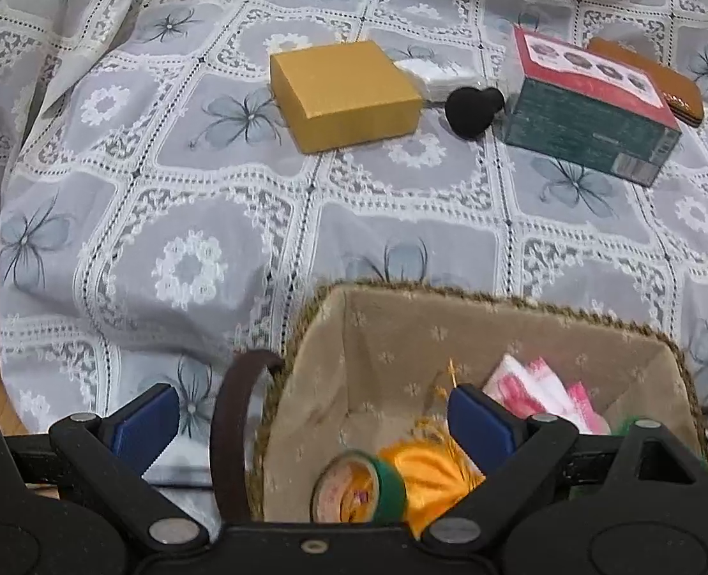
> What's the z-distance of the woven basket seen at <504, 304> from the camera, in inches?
~9.9 inches.
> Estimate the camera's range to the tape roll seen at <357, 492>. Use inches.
~8.4 inches.
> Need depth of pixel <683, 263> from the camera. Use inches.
~10.6 inches.
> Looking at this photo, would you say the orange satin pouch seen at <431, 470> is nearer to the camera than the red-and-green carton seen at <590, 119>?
Yes.
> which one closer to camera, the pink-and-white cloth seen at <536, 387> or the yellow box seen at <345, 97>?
The pink-and-white cloth.
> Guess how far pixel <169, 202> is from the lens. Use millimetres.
~275 millimetres.
